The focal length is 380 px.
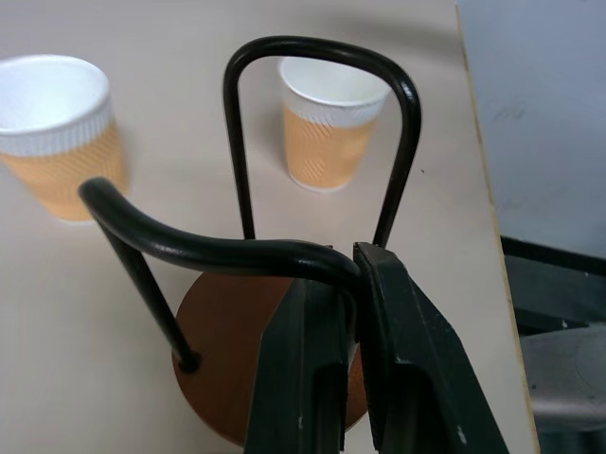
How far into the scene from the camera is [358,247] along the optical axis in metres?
0.090

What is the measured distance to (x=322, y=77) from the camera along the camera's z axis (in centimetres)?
27.8

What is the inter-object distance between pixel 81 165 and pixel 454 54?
413 mm

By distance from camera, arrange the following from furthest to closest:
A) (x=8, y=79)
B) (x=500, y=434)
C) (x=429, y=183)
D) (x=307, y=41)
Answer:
(x=429, y=183) → (x=8, y=79) → (x=307, y=41) → (x=500, y=434)

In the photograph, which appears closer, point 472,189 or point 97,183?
point 97,183

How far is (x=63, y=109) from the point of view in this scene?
22.9 cm

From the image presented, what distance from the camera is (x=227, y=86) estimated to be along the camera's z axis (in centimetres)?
12.8

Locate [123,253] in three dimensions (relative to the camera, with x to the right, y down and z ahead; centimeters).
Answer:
(-4.1, 0.6, 8.5)

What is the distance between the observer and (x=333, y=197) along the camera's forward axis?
29.2cm

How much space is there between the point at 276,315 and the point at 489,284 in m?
0.229

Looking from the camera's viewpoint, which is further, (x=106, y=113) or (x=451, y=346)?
(x=106, y=113)

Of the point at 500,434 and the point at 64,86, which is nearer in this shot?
the point at 500,434

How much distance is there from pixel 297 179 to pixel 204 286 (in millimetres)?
153

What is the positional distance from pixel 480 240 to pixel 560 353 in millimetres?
196

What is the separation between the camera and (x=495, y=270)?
0.262 m

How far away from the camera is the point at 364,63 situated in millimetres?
102

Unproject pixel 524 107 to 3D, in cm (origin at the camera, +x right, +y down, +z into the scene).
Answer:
(47.5, -26.2, 79.7)

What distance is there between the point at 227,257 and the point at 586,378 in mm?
402

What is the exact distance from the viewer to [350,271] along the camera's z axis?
0.072m

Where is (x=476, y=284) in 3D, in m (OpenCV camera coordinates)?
(0.119, 0.038, 0.255)

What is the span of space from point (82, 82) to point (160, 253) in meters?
0.221

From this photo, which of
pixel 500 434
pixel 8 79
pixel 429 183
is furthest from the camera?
pixel 429 183

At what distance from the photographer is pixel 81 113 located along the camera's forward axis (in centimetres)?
19.9
